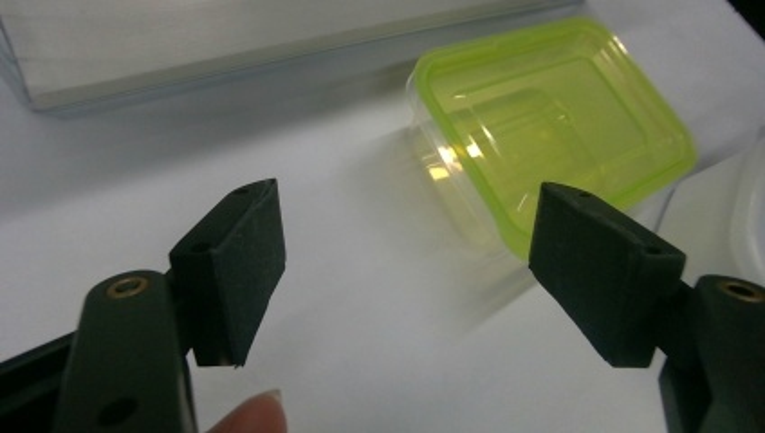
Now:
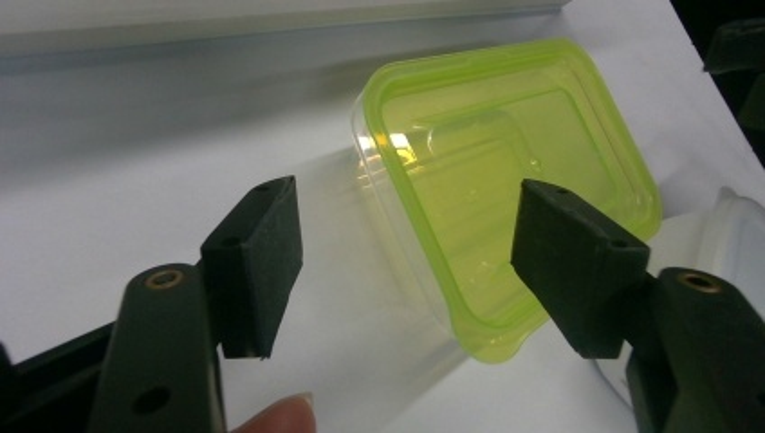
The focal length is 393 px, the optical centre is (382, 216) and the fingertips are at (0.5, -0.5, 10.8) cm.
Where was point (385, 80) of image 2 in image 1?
[427, 63]
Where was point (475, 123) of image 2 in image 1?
[512, 93]
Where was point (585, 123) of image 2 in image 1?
[611, 84]
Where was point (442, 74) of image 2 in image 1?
[478, 52]
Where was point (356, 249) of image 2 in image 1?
[420, 203]
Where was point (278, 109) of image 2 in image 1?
[350, 101]
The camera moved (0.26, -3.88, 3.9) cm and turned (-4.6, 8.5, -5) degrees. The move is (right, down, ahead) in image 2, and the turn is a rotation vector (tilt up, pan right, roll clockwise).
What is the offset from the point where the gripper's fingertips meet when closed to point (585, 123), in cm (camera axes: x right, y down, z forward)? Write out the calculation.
Same point in image 1: (611, 84)
Lens distortion: small
With the camera's turn undone = (611, 84) rotated by (4.6, -8.5, 5) degrees = (555, 76)
Disparity in y = 76 - 123 = -47 px
Pixels from centre = 76 - 216 = -140 px
Depth = (focal length * move down - pixels from centre * move ahead) / disparity = (393 * (-3.88) - (-140) * 3.9) / (-47) = (-1524.84 - (-546)) / (-47) = -978.84 / (-47) = 20.8 cm
Right of the camera = (x - centre x) * depth / focal length = (585 - 382) * 20.8 / 393 = 10.7 cm
Down from the camera = (y - centre y) * depth / focal length = (123 - 216) * 20.8 / 393 = -4.9 cm
From the fingertips = (right, down, depth) - fingertips = (10.7, -4.9, 20.8) - (0.5, -0.5, 10.8) = (10.2, -4.4, 10.0) cm
Is that point where the fingertips would close? no
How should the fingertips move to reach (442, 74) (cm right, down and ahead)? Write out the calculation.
Same point in image 1: (478, 52)
Lens distortion: small
With the camera's turn undone = (478, 52) rotated by (4.6, -8.5, 5) degrees = (436, 25)
Disparity in y = 25 - 74 = -49 px
Pixels from centre = 25 - 216 = -191 px
Depth = (focal length * move down - pixels from centre * move ahead) / disparity = (393 * (-3.88) - (-191) * 3.9) / (-49) = (-1524.84 - (-744.9)) / (-49) = -779.94 / (-49) = 15.9 cm
Right of the camera = (x - centre x) * depth / focal length = (442 - 382) * 15.9 / 393 = 2.4 cm
Down from the camera = (y - centre y) * depth / focal length = (74 - 216) * 15.9 / 393 = -5.7 cm
From the fingertips = (right, down, depth) - fingertips = (2.4, -5.7, 15.9) - (0.5, -0.5, 10.8) = (1.9, -5.2, 5.1) cm
Is that point where the fingertips would close? no
